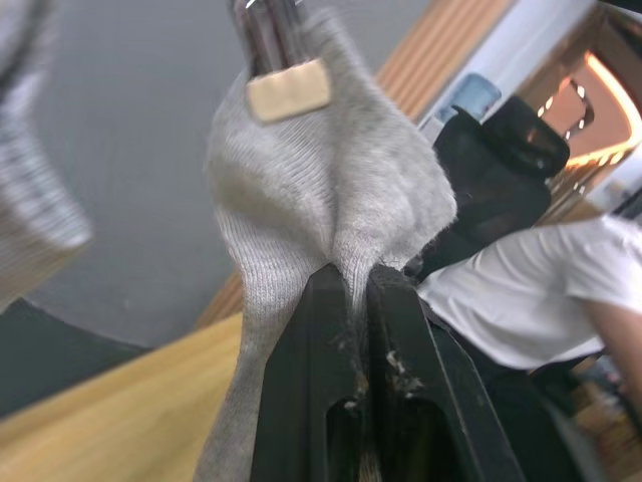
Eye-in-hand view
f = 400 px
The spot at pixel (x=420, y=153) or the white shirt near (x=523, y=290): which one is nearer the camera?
The spot at pixel (x=420, y=153)
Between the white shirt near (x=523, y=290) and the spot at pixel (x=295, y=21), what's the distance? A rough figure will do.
About 91 cm
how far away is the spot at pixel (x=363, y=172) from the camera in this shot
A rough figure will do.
About 10 cm
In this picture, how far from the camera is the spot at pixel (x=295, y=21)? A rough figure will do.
About 12 cm
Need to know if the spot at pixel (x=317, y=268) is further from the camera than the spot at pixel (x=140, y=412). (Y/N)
N
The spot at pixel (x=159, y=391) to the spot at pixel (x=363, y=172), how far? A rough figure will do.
About 23 cm
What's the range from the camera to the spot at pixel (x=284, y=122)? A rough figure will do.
About 12 cm
